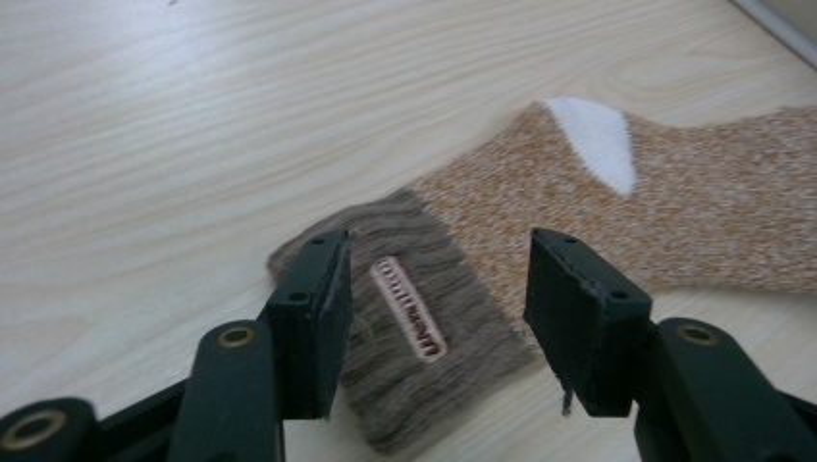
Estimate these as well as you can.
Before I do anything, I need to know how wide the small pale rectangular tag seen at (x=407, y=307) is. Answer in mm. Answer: approximately 12 millimetres
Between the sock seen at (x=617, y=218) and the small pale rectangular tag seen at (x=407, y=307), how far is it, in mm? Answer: approximately 106 millimetres
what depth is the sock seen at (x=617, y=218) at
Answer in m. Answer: approximately 0.186 metres
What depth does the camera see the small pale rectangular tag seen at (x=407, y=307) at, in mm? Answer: approximately 150 millimetres
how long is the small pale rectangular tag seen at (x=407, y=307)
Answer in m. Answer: approximately 0.042 metres
